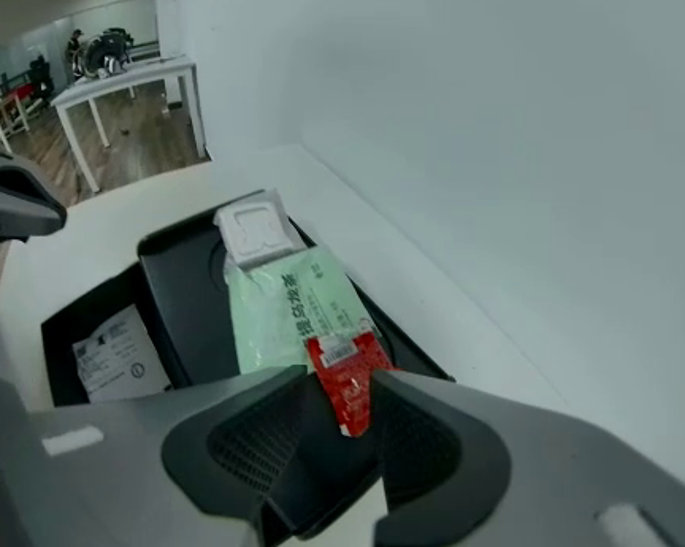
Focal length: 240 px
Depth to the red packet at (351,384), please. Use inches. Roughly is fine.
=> ~6 in
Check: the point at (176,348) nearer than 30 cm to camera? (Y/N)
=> Y
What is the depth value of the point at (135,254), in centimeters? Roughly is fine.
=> ~25 cm
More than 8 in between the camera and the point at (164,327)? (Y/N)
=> N
